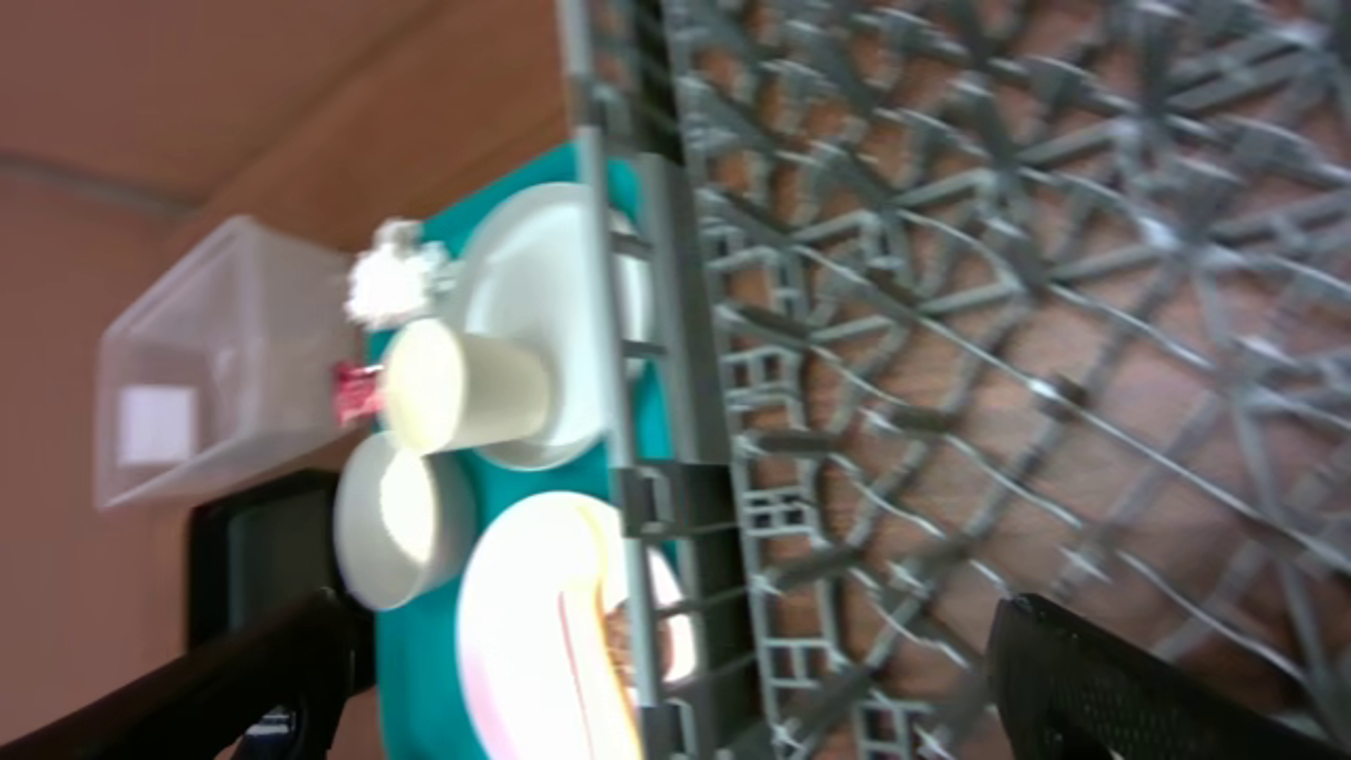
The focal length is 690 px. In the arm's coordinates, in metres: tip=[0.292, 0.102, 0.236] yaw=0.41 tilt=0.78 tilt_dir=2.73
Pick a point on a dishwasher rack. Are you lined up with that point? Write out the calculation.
Dishwasher rack: pixel (997, 201)
Going straight down, the gripper lands at: (980, 512)
Error right in the picture ≈ 0.012 m
Error up in the picture ≈ 0.132 m
Picture right, in the arm's axes = (cos(yaw), sin(yaw)) = (cos(0.41), sin(0.41)) = (0.917, 0.399)
Picture up, in the arm's axes = (-sin(yaw), cos(yaw)) = (-0.399, 0.917)
Move = error right × picture right + error up × picture up = 0.012 × (0.917, 0.399) + 0.132 × (-0.399, 0.917) = (-0.042, 0.126) m
Target = tip + move = (0.292, 0.102) + (-0.042, 0.126) = (0.250, 0.228) m
Length of the move = √((-0.042)² + 0.126²) = 0.133 m
Lined up (within 0.02 m)? 0.133 ≥ 0.02, so no
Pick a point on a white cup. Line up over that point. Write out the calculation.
White cup: pixel (467, 387)
Going straight down, the gripper lands at: (980, 512)
Error right in the picture ≈ -0.244 m
Error up in the picture ≈ 0.058 m
Picture right, in the arm's axes = (cos(yaw), sin(yaw)) = (cos(0.41), sin(0.41)) = (0.917, 0.399)
Picture up, in the arm's axes = (-sin(yaw), cos(yaw)) = (-0.399, 0.917)
Move = error right × picture right + error up × picture up = -0.244 × (0.917, 0.399) + 0.058 × (-0.399, 0.917) = (-0.247, -0.044) m
Target = tip + move = (0.292, 0.102) + (-0.247, -0.044) = (0.045, 0.058) m
Length of the move = √((-0.247)² + (-0.044)²) = 0.251 m
Lined up before the move (within 0.02 m)? 0.251 ≥ 0.02, so no
